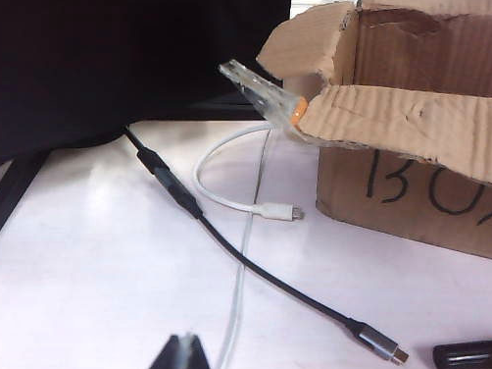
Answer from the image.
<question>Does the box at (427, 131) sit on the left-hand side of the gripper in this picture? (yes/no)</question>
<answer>no</answer>
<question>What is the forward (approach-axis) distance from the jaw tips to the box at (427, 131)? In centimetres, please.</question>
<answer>15.1 cm</answer>
